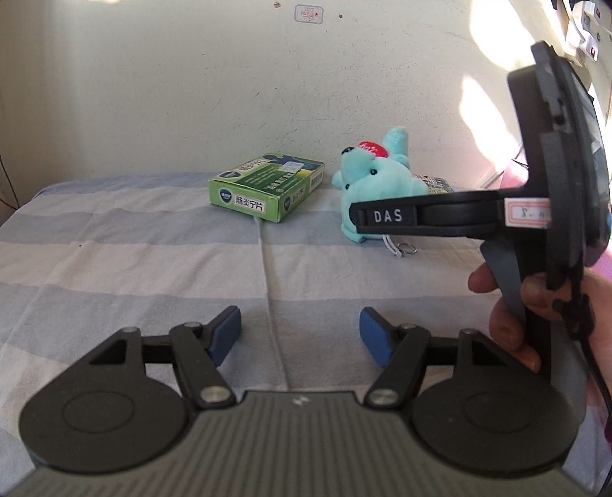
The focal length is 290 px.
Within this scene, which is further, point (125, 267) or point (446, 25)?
point (446, 25)

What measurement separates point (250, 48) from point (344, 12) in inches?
4.87

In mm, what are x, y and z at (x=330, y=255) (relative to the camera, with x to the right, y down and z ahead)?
(25, 7, 222)

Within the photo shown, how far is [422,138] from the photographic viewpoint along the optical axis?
1.198 feet

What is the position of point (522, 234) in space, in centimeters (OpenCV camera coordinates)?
(8.4, -0.4, 8.4)

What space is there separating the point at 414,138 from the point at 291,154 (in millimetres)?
177

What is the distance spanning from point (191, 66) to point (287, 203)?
219 millimetres

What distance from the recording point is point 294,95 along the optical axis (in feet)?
1.051

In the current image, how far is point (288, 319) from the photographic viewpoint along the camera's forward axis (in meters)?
0.167

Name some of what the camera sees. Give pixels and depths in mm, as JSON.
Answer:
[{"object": "striped sheet", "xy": [134, 260], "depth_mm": 199}]

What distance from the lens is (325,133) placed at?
1.162ft

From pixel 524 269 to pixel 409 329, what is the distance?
5.7 cm

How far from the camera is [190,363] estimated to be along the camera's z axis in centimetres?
7.3

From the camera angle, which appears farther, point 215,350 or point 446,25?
point 446,25

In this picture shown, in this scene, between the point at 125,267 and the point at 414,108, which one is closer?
the point at 125,267

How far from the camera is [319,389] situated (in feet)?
0.427

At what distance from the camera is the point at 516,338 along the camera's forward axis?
9.8cm

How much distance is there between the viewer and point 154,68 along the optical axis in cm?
27.3
